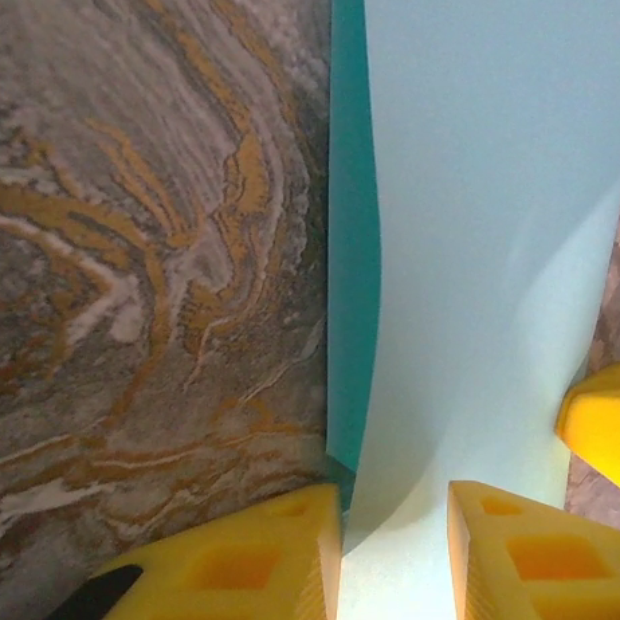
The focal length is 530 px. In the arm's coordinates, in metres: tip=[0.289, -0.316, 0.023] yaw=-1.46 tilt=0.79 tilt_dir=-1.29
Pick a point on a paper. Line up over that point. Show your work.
Paper: at (506, 90)
Going straight down, the gripper lands at: (362, 491)
Error right in the picture ≈ 0.035 m
Error up in the picture ≈ 0.071 m
Picture right, in the arm's axes = (cos(yaw), sin(yaw)) = (cos(-1.46), sin(-1.46)) = (0.111, -0.994)
Picture up, in the arm's axes = (-sin(yaw), cos(yaw)) = (0.994, 0.111)
Move = error right × picture right + error up × picture up = 0.035 × (0.111, -0.994) + 0.071 × (0.994, 0.111) = (0.074, -0.027) m
New position = tip + move = (0.289, -0.316) + (0.074, -0.027) = (0.363, -0.343) m
Length of the move = √(0.074² + (-0.027)²) = 0.079 m
Lined up to begin with (within 0.02 m)? 0.079 ≥ 0.02, so no
